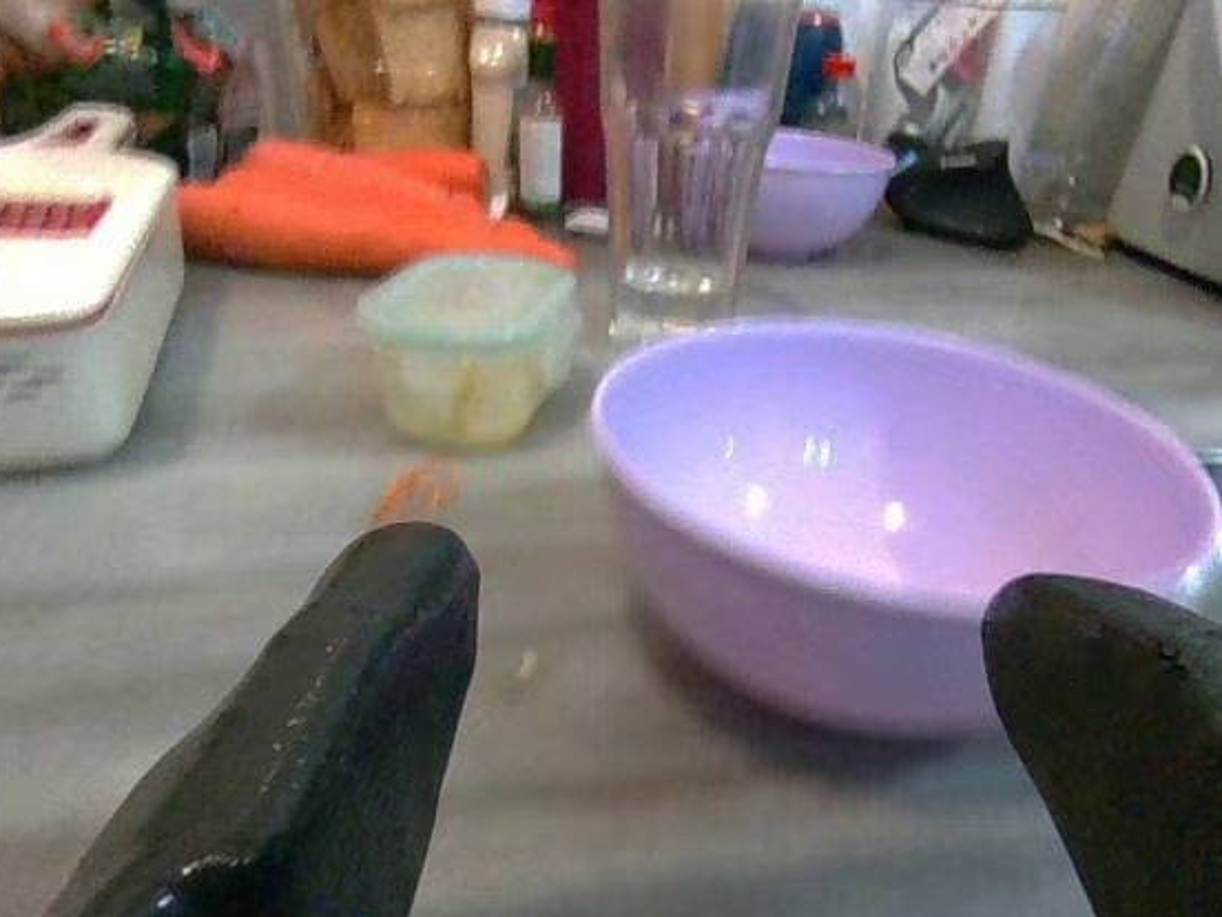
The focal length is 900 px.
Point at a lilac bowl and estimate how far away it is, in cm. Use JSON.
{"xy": [835, 488], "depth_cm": 26.3}
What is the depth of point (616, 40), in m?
0.348
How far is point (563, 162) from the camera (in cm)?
60.5
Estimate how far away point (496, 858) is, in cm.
17.5
